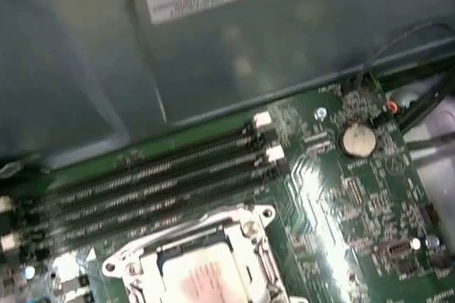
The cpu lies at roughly 7.4 inches from the camera.
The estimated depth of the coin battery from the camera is 8.1 inches.
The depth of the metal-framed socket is 7.6 inches.
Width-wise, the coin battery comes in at 0.8 inches.
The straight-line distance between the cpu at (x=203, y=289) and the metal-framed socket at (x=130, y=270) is 1.6 inches.
